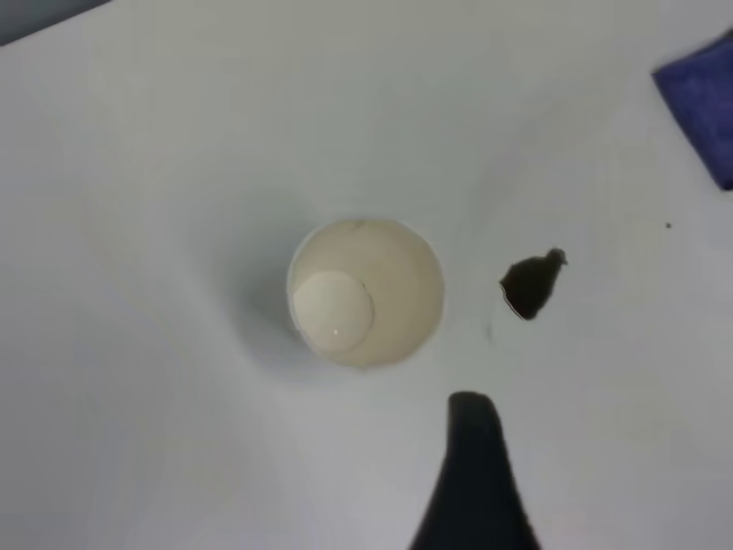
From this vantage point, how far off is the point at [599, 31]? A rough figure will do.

Approximately 589 millimetres.

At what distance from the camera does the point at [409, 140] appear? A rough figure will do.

Roughly 532 millimetres from the viewpoint.

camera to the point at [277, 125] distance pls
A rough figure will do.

Looks like 509 millimetres.

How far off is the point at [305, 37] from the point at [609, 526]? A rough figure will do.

Roughly 427 millimetres.

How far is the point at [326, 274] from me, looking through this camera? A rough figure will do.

Estimated at 499 millimetres.

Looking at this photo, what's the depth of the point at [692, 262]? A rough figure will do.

Roughly 575 millimetres.

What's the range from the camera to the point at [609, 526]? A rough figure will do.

Roughly 522 millimetres.

